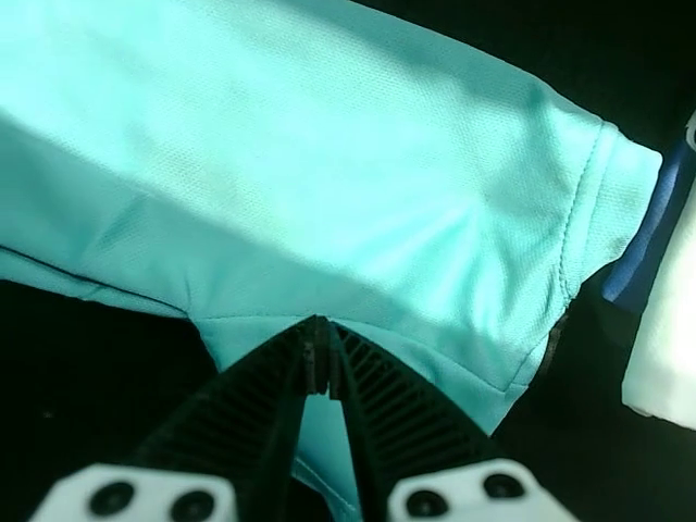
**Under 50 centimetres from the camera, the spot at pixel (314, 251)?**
yes

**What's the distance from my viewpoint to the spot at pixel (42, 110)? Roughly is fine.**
19 centimetres

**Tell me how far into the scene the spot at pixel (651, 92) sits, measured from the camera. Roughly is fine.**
21 centimetres

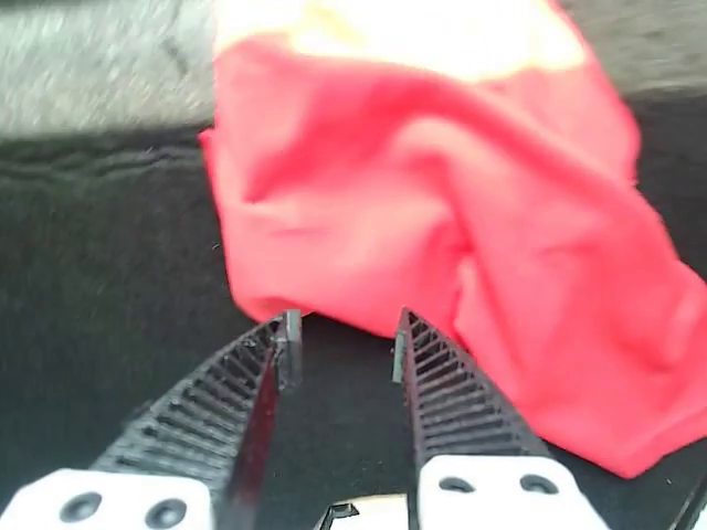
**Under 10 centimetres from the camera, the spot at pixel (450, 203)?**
no

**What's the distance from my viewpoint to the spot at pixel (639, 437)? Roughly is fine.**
26 centimetres

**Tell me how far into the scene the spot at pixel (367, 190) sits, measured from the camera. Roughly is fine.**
24 centimetres

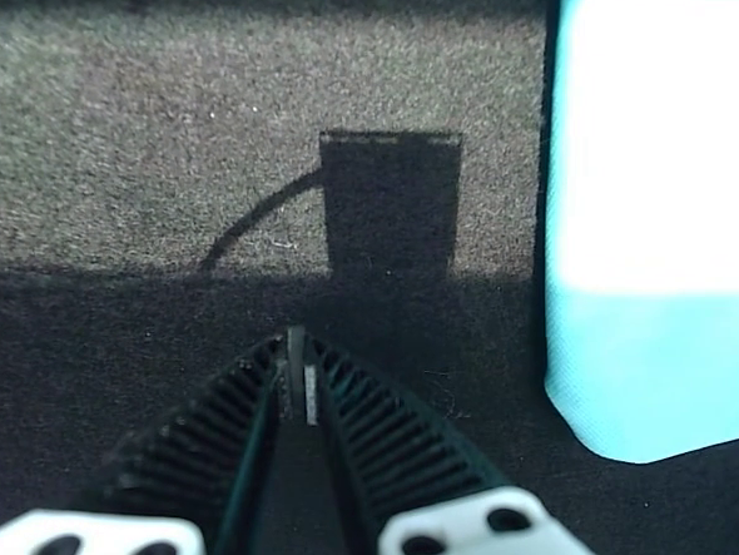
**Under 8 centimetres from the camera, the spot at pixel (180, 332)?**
no

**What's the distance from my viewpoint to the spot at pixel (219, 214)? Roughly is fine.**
16 centimetres

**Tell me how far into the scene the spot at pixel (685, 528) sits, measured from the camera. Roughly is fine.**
25 centimetres

